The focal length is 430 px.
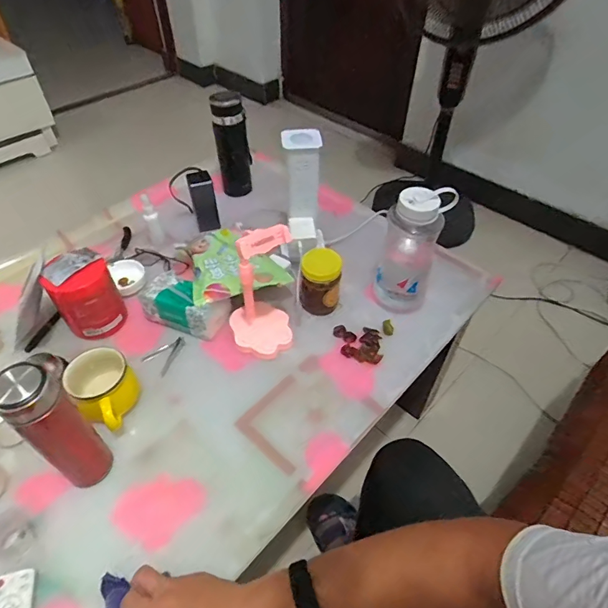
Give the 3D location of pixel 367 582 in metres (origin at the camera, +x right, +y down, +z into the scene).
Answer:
(0.064, 0.281, 0.437)

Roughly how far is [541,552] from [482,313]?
1608mm

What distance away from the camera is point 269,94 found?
103.55 inches

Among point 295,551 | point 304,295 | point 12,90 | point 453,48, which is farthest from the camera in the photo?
point 12,90

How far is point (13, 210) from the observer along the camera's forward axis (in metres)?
2.410

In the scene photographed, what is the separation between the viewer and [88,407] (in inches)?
25.46

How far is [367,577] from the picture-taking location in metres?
0.439

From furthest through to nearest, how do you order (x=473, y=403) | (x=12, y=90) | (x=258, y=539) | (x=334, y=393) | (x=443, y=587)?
(x=12, y=90), (x=473, y=403), (x=334, y=393), (x=258, y=539), (x=443, y=587)

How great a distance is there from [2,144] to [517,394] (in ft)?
8.575

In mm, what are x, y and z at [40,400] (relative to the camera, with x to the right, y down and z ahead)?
(-289, 106, 474)

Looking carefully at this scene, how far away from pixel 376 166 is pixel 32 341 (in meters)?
2.158

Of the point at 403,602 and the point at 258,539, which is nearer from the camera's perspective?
the point at 403,602

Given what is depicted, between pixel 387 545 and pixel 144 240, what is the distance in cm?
83.4

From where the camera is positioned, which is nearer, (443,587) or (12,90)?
(443,587)

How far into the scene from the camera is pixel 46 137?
2330mm

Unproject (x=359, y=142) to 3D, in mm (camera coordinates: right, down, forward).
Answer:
(332, -975, 2603)

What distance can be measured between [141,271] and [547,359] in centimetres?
160.8

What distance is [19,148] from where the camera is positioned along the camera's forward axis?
7.318ft

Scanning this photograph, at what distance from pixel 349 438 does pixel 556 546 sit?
345mm

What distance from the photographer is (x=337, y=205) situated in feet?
3.452

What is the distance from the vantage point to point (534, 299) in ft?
6.168

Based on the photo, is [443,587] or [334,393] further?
[334,393]

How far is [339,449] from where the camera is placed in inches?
26.13
